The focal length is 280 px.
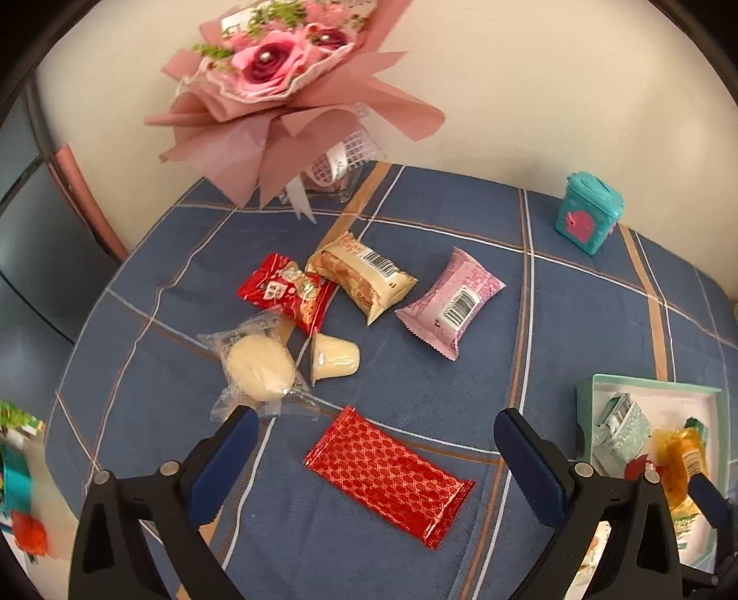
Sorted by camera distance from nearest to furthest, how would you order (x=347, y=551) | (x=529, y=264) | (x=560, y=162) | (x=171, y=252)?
1. (x=347, y=551)
2. (x=529, y=264)
3. (x=560, y=162)
4. (x=171, y=252)

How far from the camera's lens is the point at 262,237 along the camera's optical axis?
1.126 ft

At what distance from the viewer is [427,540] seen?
0.156 meters

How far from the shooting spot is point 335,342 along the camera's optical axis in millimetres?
224

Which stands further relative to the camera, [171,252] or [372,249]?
[171,252]

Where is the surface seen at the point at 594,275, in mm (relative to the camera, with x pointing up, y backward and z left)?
(62, -274, -280)

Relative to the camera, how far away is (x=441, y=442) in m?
0.204

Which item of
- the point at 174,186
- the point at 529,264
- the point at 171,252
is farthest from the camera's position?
the point at 174,186

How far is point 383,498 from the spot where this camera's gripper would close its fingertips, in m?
0.104

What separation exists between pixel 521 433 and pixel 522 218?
34.0cm

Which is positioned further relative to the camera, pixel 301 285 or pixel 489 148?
pixel 489 148

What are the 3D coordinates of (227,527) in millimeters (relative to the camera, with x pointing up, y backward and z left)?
(-171, -169, 123)

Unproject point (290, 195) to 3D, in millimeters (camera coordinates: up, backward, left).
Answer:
(147, -290, 95)

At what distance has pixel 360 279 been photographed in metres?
0.248

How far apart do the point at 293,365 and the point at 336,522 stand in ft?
0.432

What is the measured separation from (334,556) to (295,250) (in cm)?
31.6

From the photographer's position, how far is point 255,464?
0.657 feet

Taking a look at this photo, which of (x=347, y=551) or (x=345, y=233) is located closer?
(x=347, y=551)

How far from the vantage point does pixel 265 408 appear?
0.214 metres

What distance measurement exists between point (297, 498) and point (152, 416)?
0.184 meters

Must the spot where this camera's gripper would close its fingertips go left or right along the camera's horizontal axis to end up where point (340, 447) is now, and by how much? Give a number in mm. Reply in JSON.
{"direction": "left", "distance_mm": 25}

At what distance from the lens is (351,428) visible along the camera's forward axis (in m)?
0.210

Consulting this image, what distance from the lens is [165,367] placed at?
9.88 inches

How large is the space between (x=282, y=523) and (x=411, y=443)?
0.124 meters

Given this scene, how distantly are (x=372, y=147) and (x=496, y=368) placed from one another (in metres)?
0.253

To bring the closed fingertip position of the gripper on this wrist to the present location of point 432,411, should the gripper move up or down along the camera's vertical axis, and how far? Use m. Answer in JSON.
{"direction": "down", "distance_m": 0.036}

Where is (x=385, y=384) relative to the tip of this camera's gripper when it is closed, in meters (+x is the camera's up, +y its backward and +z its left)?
(-0.015, -0.102, -0.010)
